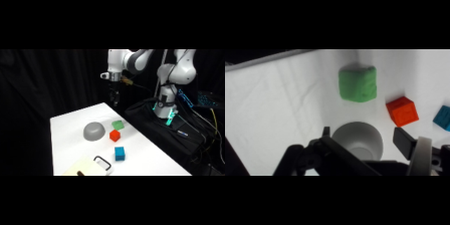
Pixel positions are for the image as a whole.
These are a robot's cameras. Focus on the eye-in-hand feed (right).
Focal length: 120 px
Prompt: Tell me the width of the green block at (358, 84) in the real world. Measure in m. No need to be exact.
Response: 0.09 metres

Prompt: Distance between the green block at (358, 84) and the red block at (402, 112) please
Measure in m. No need to be exact.
Response: 0.13 metres

Prompt: Where along the depth axis is the green block at (358, 84), counting from the camera? Measure in m. No need to be exact.
Response: 0.31 metres

